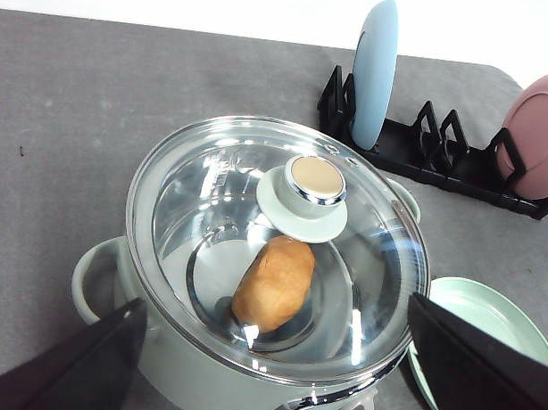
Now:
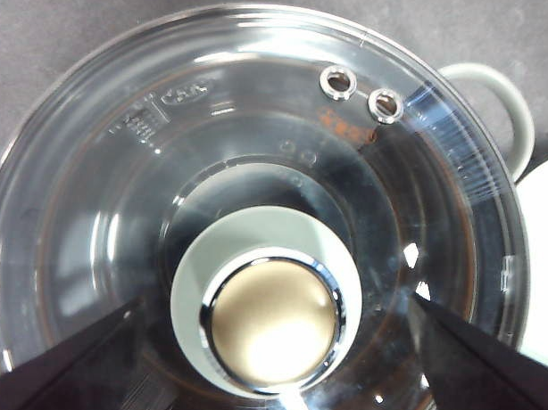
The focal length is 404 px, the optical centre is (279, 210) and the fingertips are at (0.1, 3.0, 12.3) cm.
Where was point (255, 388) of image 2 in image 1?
[315, 196]
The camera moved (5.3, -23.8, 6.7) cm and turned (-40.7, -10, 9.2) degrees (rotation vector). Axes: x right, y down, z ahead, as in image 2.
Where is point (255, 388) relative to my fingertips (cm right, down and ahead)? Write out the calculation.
Match in image 1: (315, 196)
Lens distortion: small
With the camera's turn undone = (315, 196) rotated by (40.7, 10, -9.2) degrees = (385, -188)
Shift in y = -188 - 388 = -576 px
Pixels from centre = -188 - 210 = -398 px
Depth = (focal length × move down - pixels from centre × move ahead) / shift = (404 × (-23.8) - (-398) × 6.7) / (-576) = (-9615.2 - (-2666.6)) / (-576) = -6948.6 / (-576) = 12.1 cm
Right of the camera = (x - centre x) × depth / focal length = (255 - 279) × 12.1 / 404 = -0.7 cm
Down from the camera = (y - centre y) × depth / focal length = (388 - 210) × 12.1 / 404 = 5.3 cm
Offset = (right, down, depth) - fingertips = (-0.7, 5.3, 12.1) - (0.1, 3.0, 12.3) = (-0.8, 2.3, -0.2) cm
If I closed now, would that point be between the fingertips? no
